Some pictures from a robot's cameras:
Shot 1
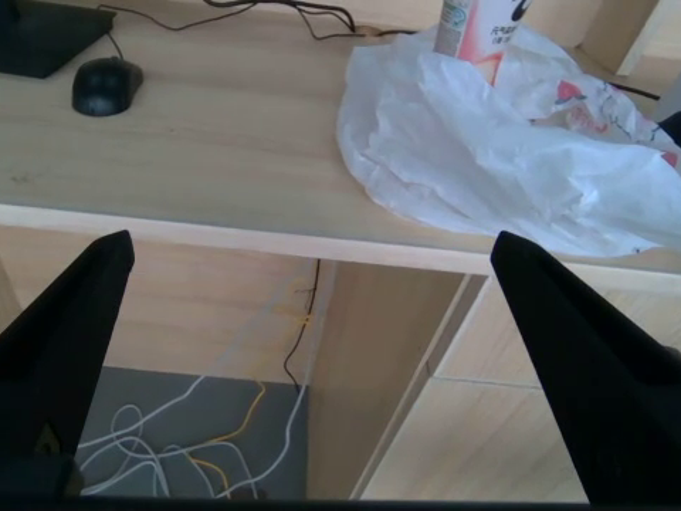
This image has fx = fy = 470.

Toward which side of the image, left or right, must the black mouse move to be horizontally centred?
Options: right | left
right
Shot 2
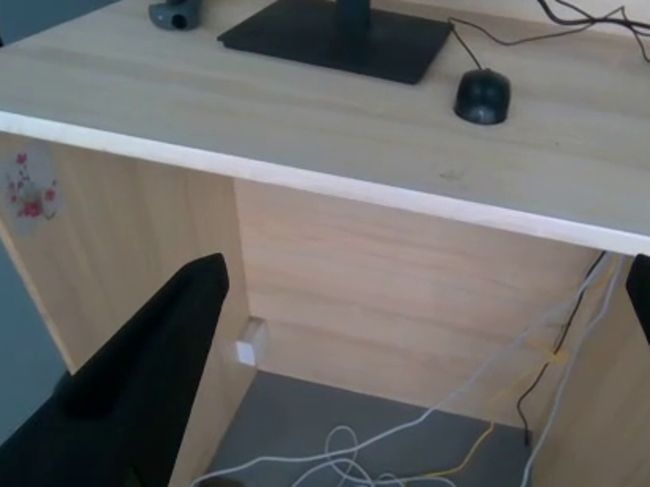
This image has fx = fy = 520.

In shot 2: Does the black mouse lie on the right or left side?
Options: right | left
right
